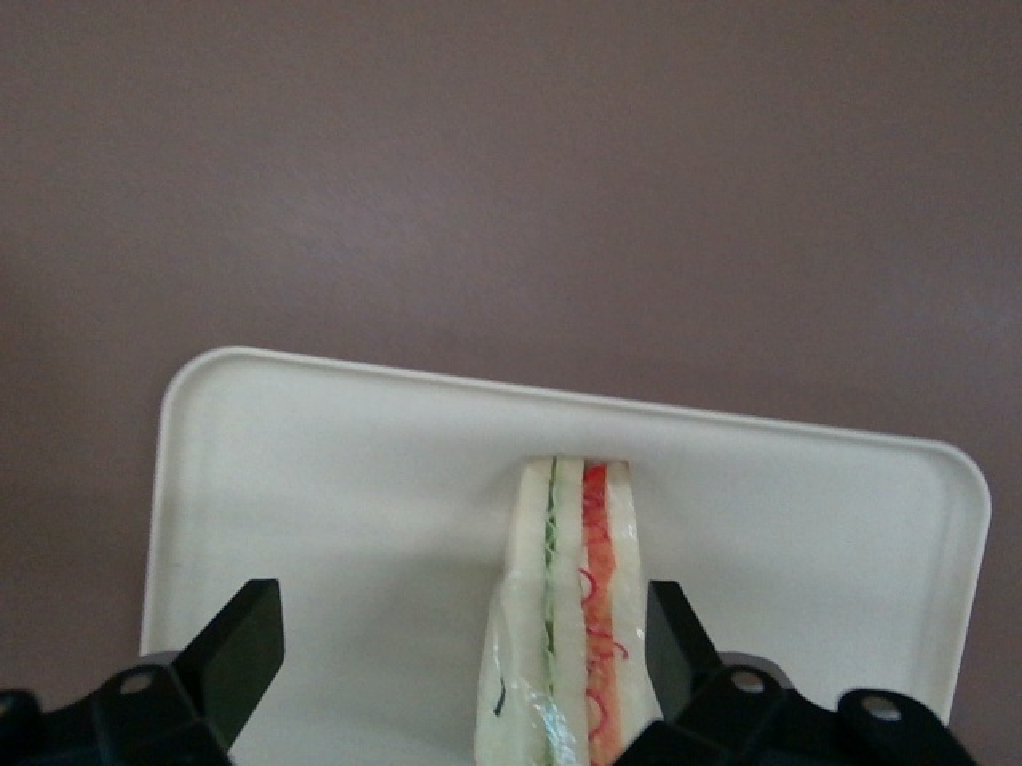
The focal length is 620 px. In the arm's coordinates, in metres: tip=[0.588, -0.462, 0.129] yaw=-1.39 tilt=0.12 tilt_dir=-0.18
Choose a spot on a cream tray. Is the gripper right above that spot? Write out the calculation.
Cream tray: pixel (320, 479)
Going straight down, the gripper lands at: (476, 490)
Offset right in the picture ≈ -0.071 m
Offset up in the picture ≈ 0.006 m
Picture right, in the arm's axes = (cos(yaw), sin(yaw)) = (cos(-1.39), sin(-1.39)) = (0.180, -0.984)
Picture up, in the arm's axes = (-sin(yaw), cos(yaw)) = (0.984, 0.180)
Move = offset right * picture right + offset up * picture up = -0.071 * (0.180, -0.984) + 0.006 * (0.984, 0.180) = (-0.007, 0.071) m
Goal = tip + move = (0.588, -0.462) + (-0.007, 0.071) = (0.581, -0.391) m
Length of the move = sqrt((-0.007)^2 + 0.071^2) = 0.071 m
Lined up (within 0.02 m)? 0.071 >= 0.02, so no
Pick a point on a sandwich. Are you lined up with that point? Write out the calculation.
Sandwich: pixel (575, 607)
Going straight down, the gripper lands at: (476, 490)
Offset right in the picture ≈ 0.036 m
Offset up in the picture ≈ -0.030 m
Picture right, in the arm's axes = (cos(yaw), sin(yaw)) = (cos(-1.39), sin(-1.39)) = (0.180, -0.984)
Picture up, in the arm's axes = (-sin(yaw), cos(yaw)) = (0.984, 0.180)
Move = offset right * picture right + offset up * picture up = 0.036 * (0.180, -0.984) + (-0.030) * (0.984, 0.180) = (-0.023, -0.041) m
Goal = tip + move = (0.588, -0.462) + (-0.023, -0.041) = (0.565, -0.503) m
Length of the move = sqrt((-0.023)^2 + (-0.041)^2) = 0.047 m
Lined up (within 0.02 m)? 0.047 >= 0.02, so no
